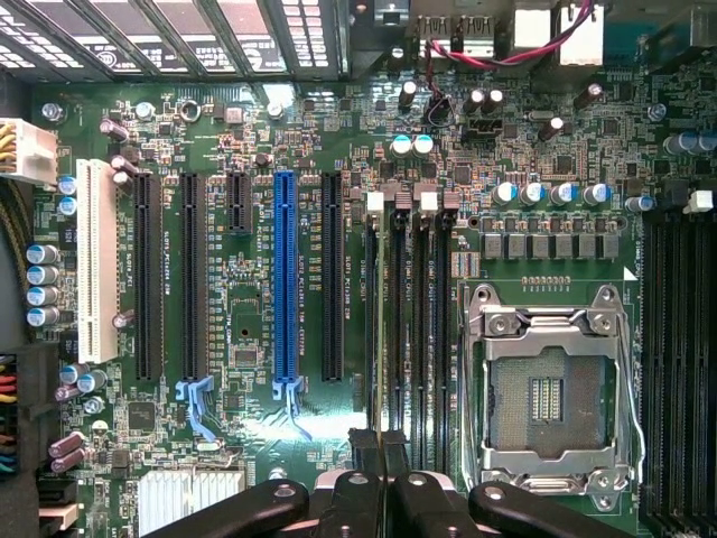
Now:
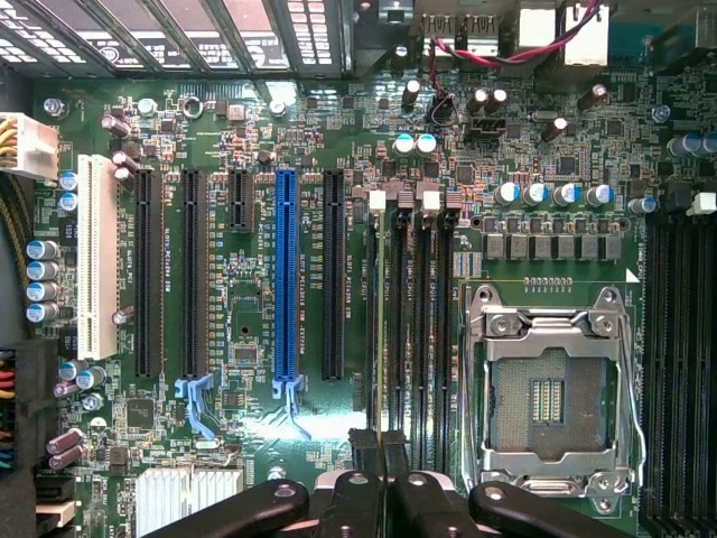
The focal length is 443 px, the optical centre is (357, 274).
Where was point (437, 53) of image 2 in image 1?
[433, 54]
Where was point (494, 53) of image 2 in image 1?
[490, 53]
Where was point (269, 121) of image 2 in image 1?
[267, 124]
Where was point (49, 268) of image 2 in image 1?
[50, 272]
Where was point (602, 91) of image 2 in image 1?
[597, 90]
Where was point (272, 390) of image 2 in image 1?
[273, 392]
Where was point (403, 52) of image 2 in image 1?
[400, 53]
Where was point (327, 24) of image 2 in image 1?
[323, 27]
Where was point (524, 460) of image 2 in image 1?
[524, 458]
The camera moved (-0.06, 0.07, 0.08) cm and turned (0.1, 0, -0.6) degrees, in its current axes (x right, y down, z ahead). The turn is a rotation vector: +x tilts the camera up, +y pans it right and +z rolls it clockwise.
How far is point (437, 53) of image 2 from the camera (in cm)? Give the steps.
In image 1: (433, 54)
Lens distortion: small
With the camera's turn undone = (433, 54) rotated by (-0.1, 0, 0.6) degrees = (435, 56)
Disparity in y = 56 - 53 = 3 px, too small to triangulate
Depth ~ 18.2 cm
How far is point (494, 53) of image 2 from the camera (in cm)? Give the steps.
In image 1: (490, 53)
Lens distortion: small
With the camera's turn undone = (490, 53) rotated by (-0.1, 0, 0.6) degrees = (492, 55)
Disparity in x = 492 - 494 = -2 px, too small to triangulate
Depth ~ 18.3 cm
